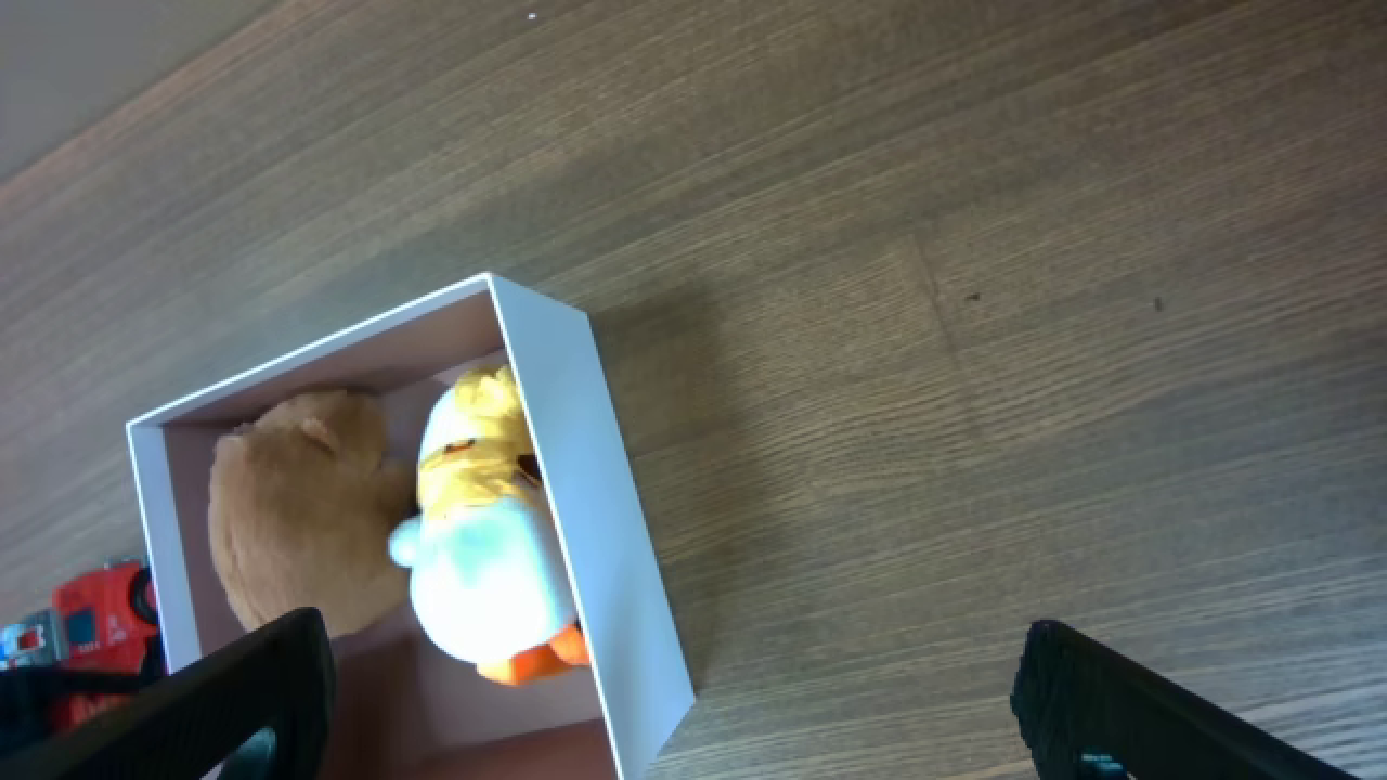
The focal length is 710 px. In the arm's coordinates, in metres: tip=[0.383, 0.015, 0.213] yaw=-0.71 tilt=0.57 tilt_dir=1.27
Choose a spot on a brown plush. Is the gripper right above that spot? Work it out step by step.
Brown plush: pixel (310, 495)
Spot straight below the gripper: (815, 509)
Gap right in the picture ≈ -0.200 m
Gap up in the picture ≈ 0.006 m
Picture right, in the arm's axes = (cos(yaw), sin(yaw)) = (cos(-0.71), sin(-0.71)) = (0.758, -0.652)
Picture up, in the arm's axes = (-sin(yaw), cos(yaw)) = (0.652, 0.758)
Move = gap right · picture right + gap up · picture up = -0.200 · (0.758, -0.652) + 0.006 · (0.652, 0.758) = (-0.148, 0.135) m
Target = tip + move = (0.383, 0.015) + (-0.148, 0.135) = (0.235, 0.150) m
Length of the move = √((-0.148)² + 0.135²) = 0.200 m
Lined up (within 0.02 m)? 0.200 ≥ 0.02, so no
